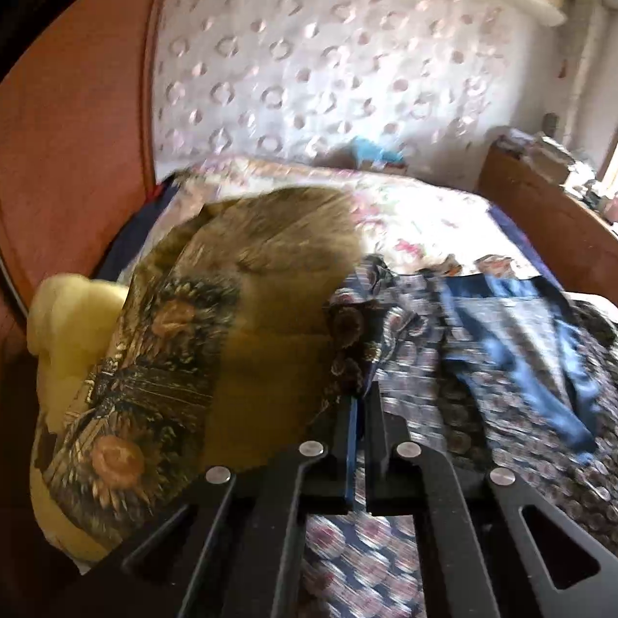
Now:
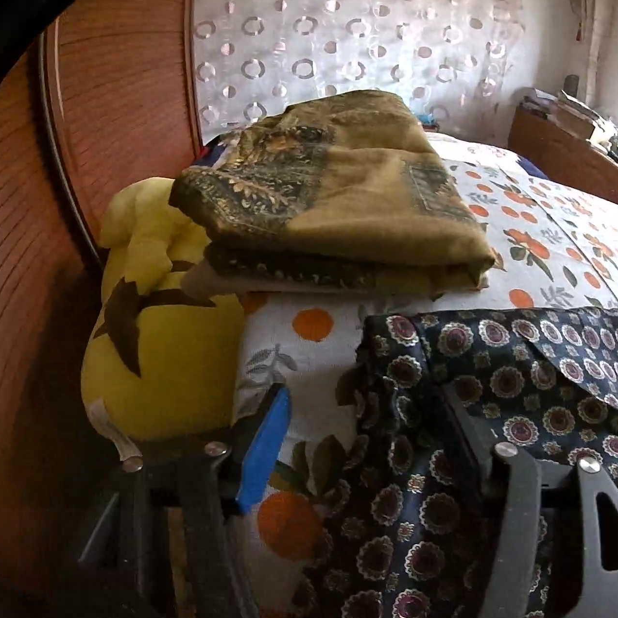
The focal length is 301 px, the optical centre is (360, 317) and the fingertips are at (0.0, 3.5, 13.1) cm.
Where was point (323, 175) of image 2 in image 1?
[211, 408]
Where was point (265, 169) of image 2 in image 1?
[145, 381]
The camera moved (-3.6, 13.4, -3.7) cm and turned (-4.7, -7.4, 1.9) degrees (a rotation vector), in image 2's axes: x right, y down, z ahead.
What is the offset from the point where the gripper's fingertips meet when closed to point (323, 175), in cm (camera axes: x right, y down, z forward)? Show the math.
In image 1: (211, 408)
Lens distortion: too large to triangulate
Estimated depth ≈ 18.1 cm
Right of the camera ≈ -2.4 cm
Down from the camera ≈ -9.4 cm
From the fingertips = (right, down, depth) - fingertips = (-2.4, -9.4, 18.1) - (0.0, 3.5, 13.1) = (-2.4, -12.9, 5.0) cm
Would closing now pinch that exact spot? no
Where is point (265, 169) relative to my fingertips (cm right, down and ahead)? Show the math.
In image 1: (145, 381)
Lens distortion: too large to triangulate
Estimated depth ≈ 18.4 cm
Right of the camera ≈ -6.7 cm
Down from the camera ≈ -10.4 cm
From the fingertips = (right, down, depth) - fingertips = (-6.7, -10.4, 18.4) - (0.0, 3.5, 13.1) = (-6.7, -13.9, 5.3) cm
Would closing now pinch that exact spot? no
